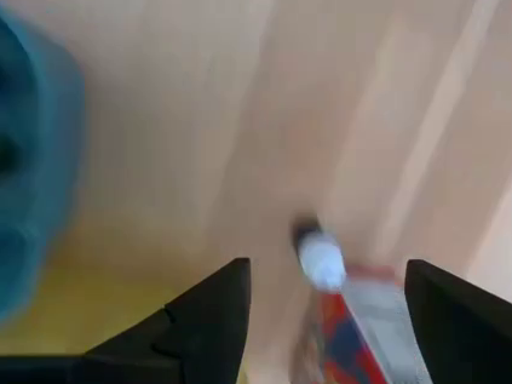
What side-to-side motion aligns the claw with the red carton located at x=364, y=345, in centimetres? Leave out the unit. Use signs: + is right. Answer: +1.5
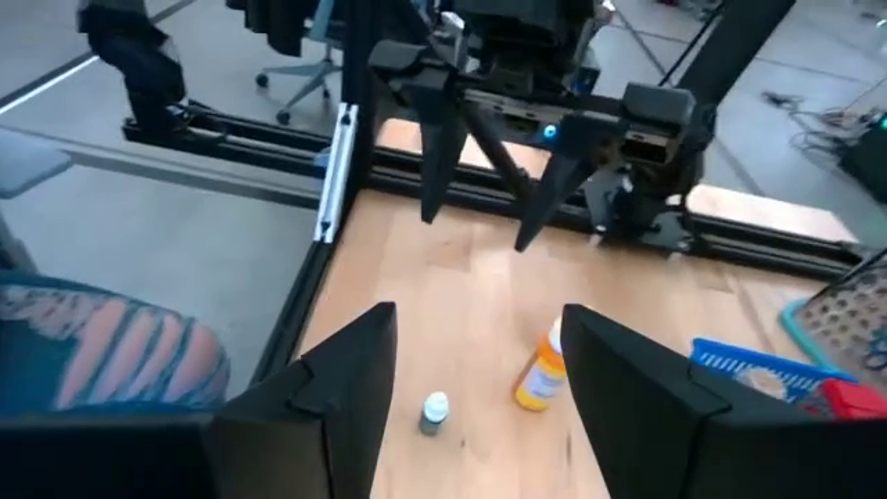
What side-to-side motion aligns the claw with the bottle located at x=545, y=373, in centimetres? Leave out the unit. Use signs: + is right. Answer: +7.0
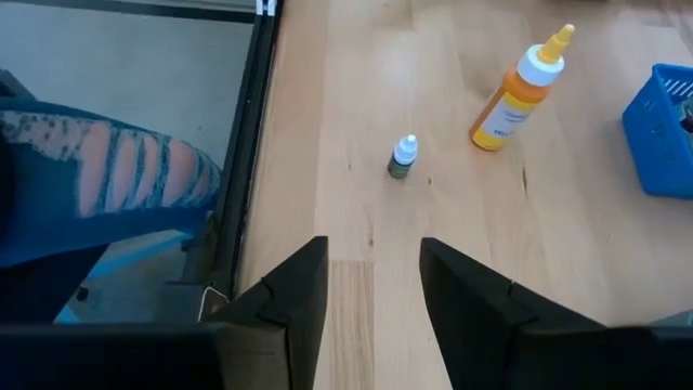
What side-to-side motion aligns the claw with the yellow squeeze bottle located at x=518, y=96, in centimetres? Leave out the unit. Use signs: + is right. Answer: +11.9
